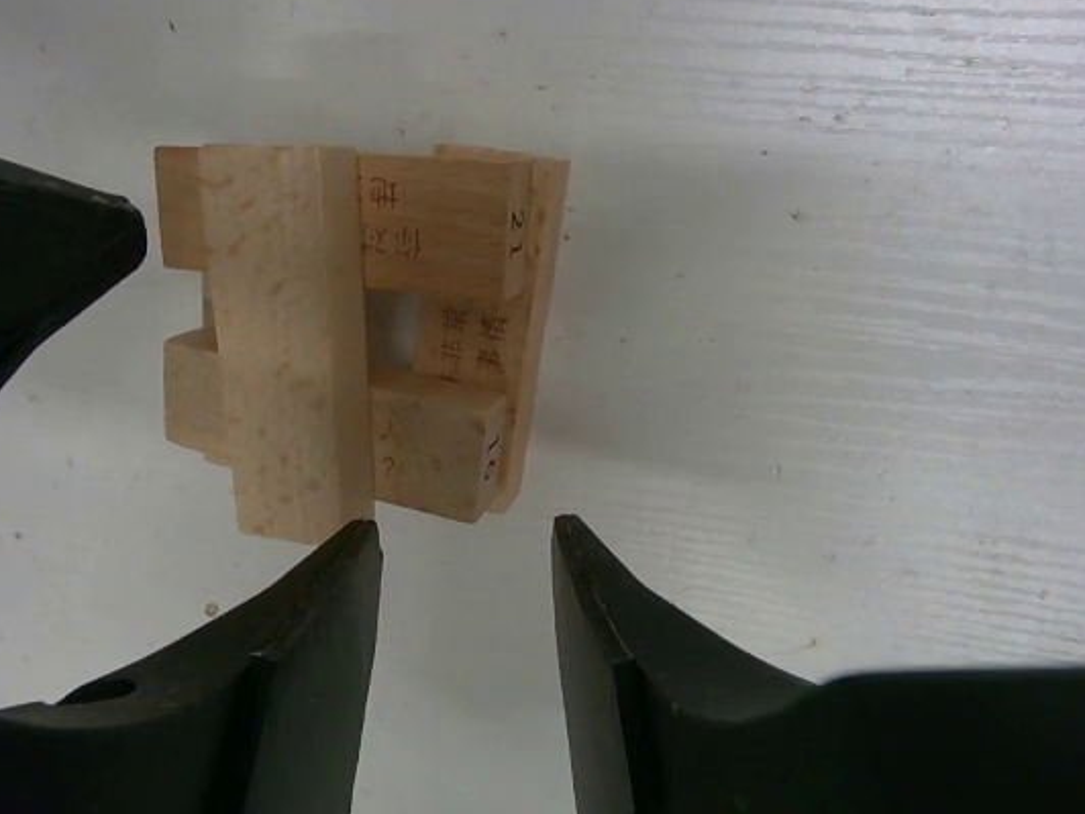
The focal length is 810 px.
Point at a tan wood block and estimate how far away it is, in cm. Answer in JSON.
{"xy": [184, 249], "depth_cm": 16.3}
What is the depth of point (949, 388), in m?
0.153
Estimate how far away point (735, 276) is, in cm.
15.9
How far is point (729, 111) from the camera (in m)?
0.150
